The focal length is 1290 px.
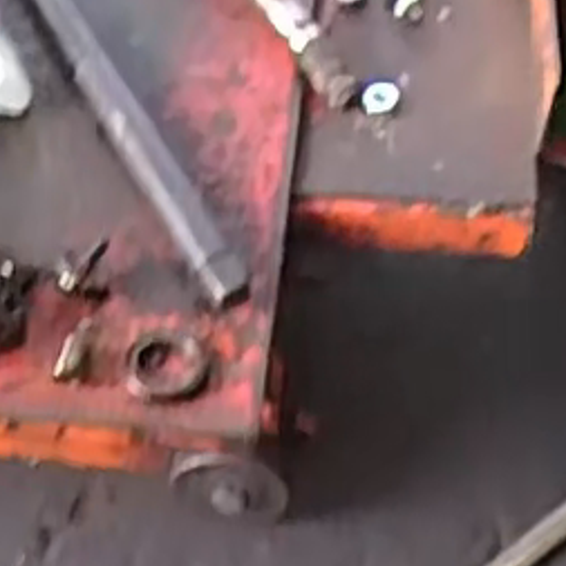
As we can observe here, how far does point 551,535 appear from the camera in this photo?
0.562m

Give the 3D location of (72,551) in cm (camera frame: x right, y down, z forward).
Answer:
(-9.2, 11.8, 56.3)

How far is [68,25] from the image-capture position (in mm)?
513

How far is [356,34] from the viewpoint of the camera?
1.773 feet

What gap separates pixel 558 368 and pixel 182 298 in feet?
0.874

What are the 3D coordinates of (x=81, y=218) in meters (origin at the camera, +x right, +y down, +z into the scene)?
(-0.074, -0.024, 0.467)

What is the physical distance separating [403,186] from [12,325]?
15.1cm

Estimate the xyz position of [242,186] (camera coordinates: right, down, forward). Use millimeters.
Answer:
(-15, -35, 468)

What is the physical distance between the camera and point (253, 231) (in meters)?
0.457

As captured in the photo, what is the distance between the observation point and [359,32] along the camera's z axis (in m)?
0.539

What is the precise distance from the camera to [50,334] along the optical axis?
1.433ft

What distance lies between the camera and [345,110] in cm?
50.0

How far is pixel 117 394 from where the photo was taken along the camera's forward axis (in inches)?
16.26

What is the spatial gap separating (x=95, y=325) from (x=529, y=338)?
29.5 centimetres

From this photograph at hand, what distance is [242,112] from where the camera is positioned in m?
0.495

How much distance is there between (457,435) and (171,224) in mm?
221

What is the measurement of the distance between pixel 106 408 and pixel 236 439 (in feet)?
0.153

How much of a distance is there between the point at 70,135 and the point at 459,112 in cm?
15.0
